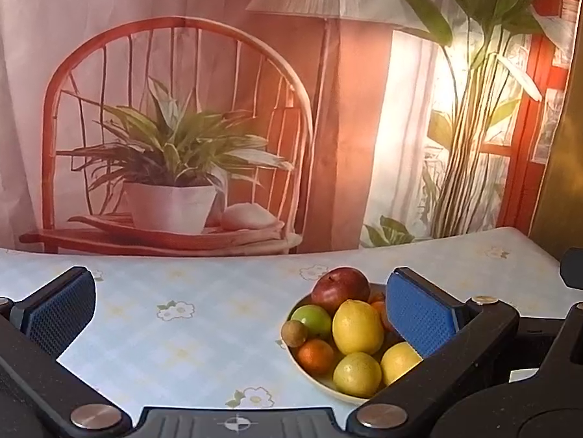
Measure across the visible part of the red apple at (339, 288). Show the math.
True size ≈ 6.8 cm
Endpoints: (310, 300), (366, 278)
Size in the image = √((366 - 310)² + (300 - 278)²) = 60 px
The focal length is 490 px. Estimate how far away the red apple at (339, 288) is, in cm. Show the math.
Distance = focal length × true size / size in the image = 490 × 6.8 / 60 = 55.5 cm
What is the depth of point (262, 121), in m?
0.71
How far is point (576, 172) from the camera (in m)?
0.78
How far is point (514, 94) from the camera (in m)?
0.74
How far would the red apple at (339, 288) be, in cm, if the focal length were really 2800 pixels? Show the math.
Distance = focal length × true size / size in the image = 2800 × 6.8 / 60 = 317.3 cm
